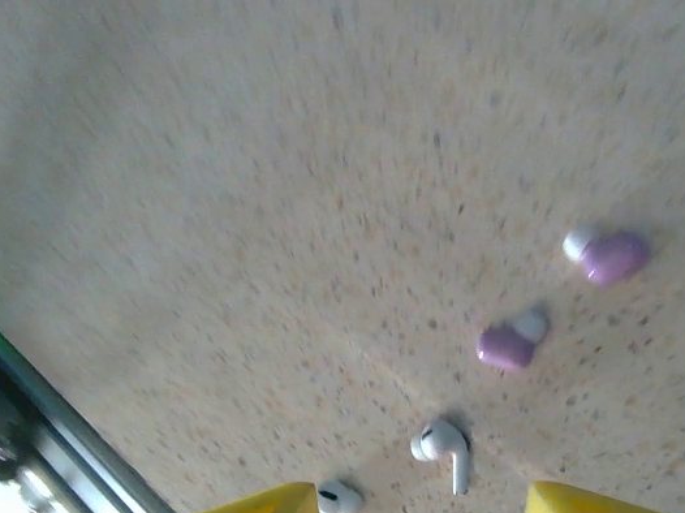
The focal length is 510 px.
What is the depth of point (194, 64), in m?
0.254
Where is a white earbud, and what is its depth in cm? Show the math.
Pixel: (442, 439)
Edge pixels: (422, 431), (468, 473)
Span in pixels = sqrt((468 - 422)^2 + (473 - 431)^2) = 62 px
Real span ≈ 2.7 cm
Distance = focal length * real span / span in pixels = 510 * 2.7 / 62 = 22.2 cm
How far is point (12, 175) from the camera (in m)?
0.335
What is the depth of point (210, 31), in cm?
24.7
